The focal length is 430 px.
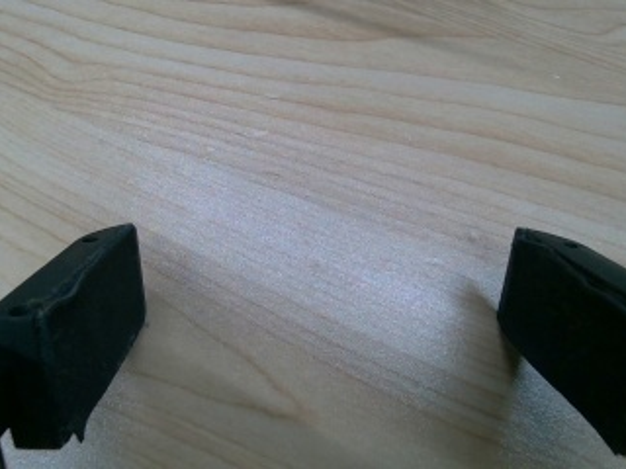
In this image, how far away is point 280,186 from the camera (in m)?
0.117

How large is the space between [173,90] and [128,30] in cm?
3.3

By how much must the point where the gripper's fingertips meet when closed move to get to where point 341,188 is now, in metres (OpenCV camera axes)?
(0.006, -0.021, 0.005)

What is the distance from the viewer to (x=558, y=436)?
9.4 cm

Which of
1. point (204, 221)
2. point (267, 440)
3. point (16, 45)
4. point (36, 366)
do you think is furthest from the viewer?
point (16, 45)

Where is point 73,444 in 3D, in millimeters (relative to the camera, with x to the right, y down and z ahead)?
(-51, 45, 86)

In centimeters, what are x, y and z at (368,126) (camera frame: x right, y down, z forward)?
(1.6, -3.2, 12.8)

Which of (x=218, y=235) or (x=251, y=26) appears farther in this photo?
(x=251, y=26)

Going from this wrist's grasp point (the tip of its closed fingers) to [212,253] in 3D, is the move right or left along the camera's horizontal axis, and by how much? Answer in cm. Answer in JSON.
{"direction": "left", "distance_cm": 2.7}

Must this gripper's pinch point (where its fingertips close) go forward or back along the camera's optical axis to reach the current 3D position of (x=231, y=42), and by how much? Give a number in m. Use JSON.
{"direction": "forward", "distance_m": 0.028}

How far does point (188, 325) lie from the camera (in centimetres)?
9.9

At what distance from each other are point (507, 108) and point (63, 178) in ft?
0.435

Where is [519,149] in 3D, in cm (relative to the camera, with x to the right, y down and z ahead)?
(6.0, -2.5, 12.7)

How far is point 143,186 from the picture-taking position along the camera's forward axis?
114mm

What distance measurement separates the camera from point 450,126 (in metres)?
0.129

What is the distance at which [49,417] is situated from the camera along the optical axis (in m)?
0.060

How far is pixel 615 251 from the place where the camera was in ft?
0.376

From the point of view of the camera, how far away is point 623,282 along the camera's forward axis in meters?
0.070

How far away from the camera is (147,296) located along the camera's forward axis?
0.332ft

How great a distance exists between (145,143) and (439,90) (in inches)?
3.59

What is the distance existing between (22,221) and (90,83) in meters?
0.050

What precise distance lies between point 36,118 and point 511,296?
5.39 inches

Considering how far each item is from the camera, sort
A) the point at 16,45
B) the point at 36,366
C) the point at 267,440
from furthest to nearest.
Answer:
the point at 16,45 > the point at 267,440 > the point at 36,366

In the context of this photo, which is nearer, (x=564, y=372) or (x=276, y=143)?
(x=564, y=372)

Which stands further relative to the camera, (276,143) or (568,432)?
(276,143)

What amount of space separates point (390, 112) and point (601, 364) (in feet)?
0.285

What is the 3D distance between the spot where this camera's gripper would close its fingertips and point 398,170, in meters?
0.036
